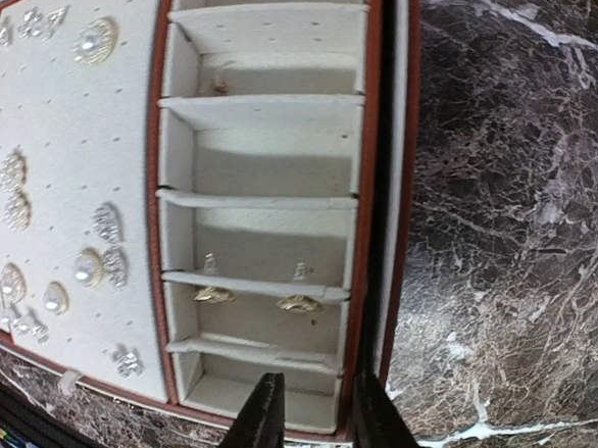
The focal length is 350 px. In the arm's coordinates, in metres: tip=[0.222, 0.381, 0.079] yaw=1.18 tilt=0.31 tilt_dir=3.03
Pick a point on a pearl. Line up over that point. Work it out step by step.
Pearl: pixel (87, 267)
Going straight down, the gripper lands at: (320, 373)
Error right in the picture ~ -0.073 m
Error up in the picture ~ 0.034 m
Picture right, in the arm's axes = (cos(yaw), sin(yaw)) = (cos(1.18), sin(1.18)) = (0.381, 0.925)
Picture up, in the arm's axes = (-sin(yaw), cos(yaw)) = (-0.925, 0.381)
Move = error right * picture right + error up * picture up = -0.073 * (0.381, 0.925) + 0.034 * (-0.925, 0.381) = (-0.059, -0.055) m
New position = tip + move = (0.222, 0.381) + (-0.059, -0.055) = (0.163, 0.326) m
Length of the move = sqrt((-0.059)**2 + (-0.055)**2) = 0.081 m
Lined up already (within 0.02 m)? 0.081 >= 0.02, so no
